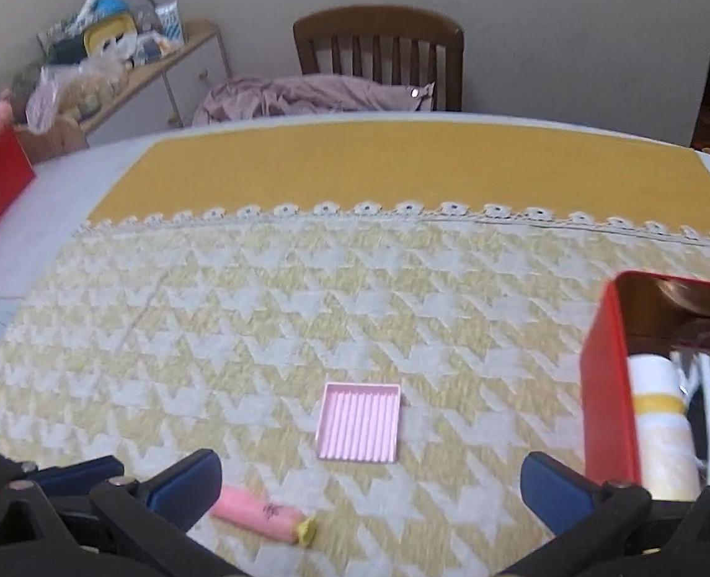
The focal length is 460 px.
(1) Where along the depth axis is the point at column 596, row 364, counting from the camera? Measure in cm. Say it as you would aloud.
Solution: Twenty-two centimetres
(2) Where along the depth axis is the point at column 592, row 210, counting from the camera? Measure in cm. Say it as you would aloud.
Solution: Thirty-five centimetres
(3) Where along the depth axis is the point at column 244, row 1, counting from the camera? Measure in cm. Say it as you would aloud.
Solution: One hundred centimetres
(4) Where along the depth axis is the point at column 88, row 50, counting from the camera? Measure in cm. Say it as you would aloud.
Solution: Seventy-seven centimetres
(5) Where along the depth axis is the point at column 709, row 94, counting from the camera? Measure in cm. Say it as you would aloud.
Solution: Two hundred ten centimetres
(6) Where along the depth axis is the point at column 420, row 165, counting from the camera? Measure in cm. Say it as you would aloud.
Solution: Forty-two centimetres
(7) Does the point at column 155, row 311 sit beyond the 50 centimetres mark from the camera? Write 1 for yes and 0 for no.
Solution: 0
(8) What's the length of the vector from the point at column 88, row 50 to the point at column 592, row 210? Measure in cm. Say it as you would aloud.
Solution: Ninety-eight centimetres
